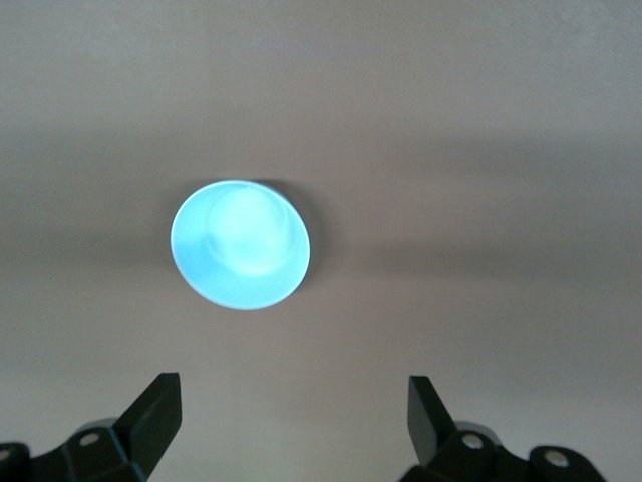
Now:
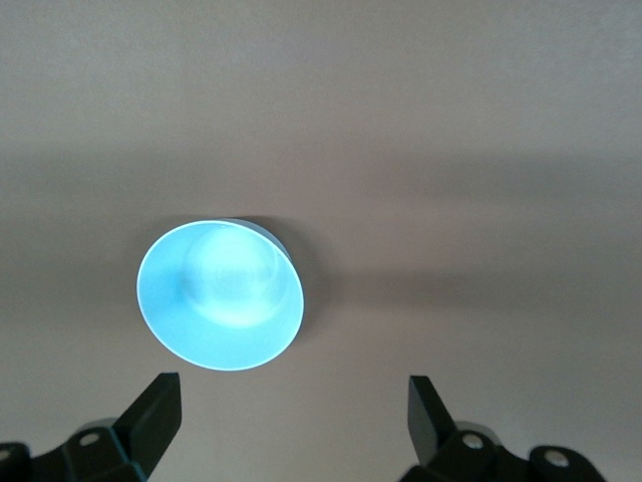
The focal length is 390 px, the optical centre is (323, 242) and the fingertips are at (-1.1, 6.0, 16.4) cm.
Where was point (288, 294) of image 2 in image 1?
[297, 247]
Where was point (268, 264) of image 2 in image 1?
[280, 221]
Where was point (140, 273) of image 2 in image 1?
[173, 227]
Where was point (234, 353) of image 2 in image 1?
[250, 294]
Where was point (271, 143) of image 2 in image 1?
[284, 116]
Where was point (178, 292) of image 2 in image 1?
[202, 243]
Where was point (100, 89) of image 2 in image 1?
[137, 68]
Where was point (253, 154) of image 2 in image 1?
[269, 125]
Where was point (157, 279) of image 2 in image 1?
[186, 232]
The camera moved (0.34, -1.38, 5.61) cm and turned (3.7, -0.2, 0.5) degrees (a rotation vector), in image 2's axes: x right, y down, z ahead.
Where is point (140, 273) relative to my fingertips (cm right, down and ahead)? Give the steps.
Match in image 1: (173, 227)
Lens distortion: small
Corrected for the turn = (173, 227) rotated by (-3.7, 0.2, -0.5) degrees = (175, 253)
Shift in x = 175 − 140 = 35 px
Pixels from centre = 175 − 323 = -148 px
Depth = (focal length × move right − pixels from centre × move ahead) ÷ shift = (390 × 0.34 − (-148) × 5.61) ÷ 35 = (132.6 − (-830.28)) ÷ 35 = 962.88 ÷ 35 = 27.5 cm
Right of the camera = (x − centre x) × depth ÷ focal length = (140 − 323) × 27.5 ÷ 390 = -12.9 cm
Down from the camera = (y − centre y) × depth ÷ focal length = (273 − 242) × 27.5 ÷ 390 = 2.2 cm
Offset = (right, down, depth) − fingertips = (-12.9, 2.2, 27.5) − (-1.1, 6.0, 16.4) = (-11.8, -3.8, 11.1) cm
If I closed now, would that point be between the fingertips? no
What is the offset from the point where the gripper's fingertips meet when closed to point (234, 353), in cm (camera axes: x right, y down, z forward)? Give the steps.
Match in image 1: (250, 294)
Lens distortion: small
Corrected for the turn = (250, 294) rotated by (-3.7, 0.2, -0.5) degrees = (251, 320)
Shift in y = 320 − 353 = -33 px
Pixels from centre = 320 − 242 = 78 px
Depth = (focal length × move down − pixels from centre × move ahead) ÷ shift = (390 × (-1.38) − 78 × 5.61) ÷ (-33) = (-538.2 − 437.58) ÷ (-33) = -975.78 ÷ (-33) = 29.6 cm
Right of the camera = (x − centre x) × depth ÷ focal length = (234 − 323) × 29.6 ÷ 390 = -6.8 cm
Down from the camera = (y − centre y) × depth ÷ focal length = (353 − 242) × 29.6 ÷ 390 = 8.4 cm
Offset = (right, down, depth) − fingertips = (-6.8, 8.4, 29.6) − (-1.1, 6.0, 16.4) = (-5.7, 2.4, 13.2) cm
If I closed now, would that point be between the fingertips? no
